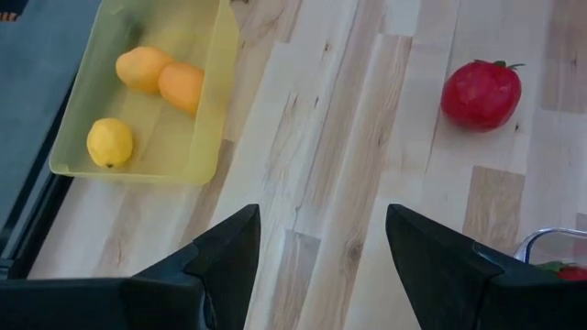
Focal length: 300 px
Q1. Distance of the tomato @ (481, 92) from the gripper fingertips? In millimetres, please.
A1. Approximately 231 mm.

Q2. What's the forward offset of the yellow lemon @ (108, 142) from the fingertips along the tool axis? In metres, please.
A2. About 0.259 m, forward only.

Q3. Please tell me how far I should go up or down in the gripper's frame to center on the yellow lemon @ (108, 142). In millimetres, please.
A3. Shift 40 mm down.

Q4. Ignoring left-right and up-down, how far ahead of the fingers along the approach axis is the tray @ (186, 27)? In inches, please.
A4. It's 15.3 in.

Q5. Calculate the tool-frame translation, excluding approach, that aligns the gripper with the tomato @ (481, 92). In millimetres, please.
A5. It's 152 mm to the right and 30 mm up in the gripper's frame.

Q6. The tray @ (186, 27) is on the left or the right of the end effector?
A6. Should be left.

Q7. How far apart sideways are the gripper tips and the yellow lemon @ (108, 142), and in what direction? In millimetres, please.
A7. 245 mm to the left, approximately.

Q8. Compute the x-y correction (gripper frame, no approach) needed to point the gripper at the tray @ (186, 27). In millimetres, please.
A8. The in-plane displacement from the gripper axis to the tray @ (186, 27) amounts to 175 mm to the left and 103 mm up.

